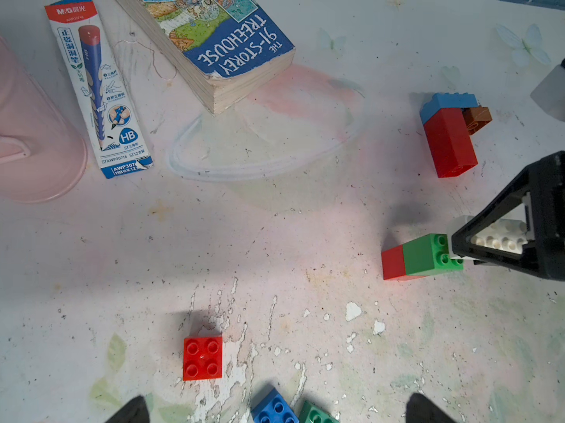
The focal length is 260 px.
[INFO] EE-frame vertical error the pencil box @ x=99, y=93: 10.1 centimeters up.
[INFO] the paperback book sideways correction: 4.7 centimeters left.
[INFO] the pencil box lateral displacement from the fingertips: 18.1 centimeters left.
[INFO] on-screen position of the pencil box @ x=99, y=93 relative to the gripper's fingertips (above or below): Above.
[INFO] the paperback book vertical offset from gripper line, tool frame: 14.8 centimeters up.
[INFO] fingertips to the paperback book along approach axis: 30.0 centimeters.
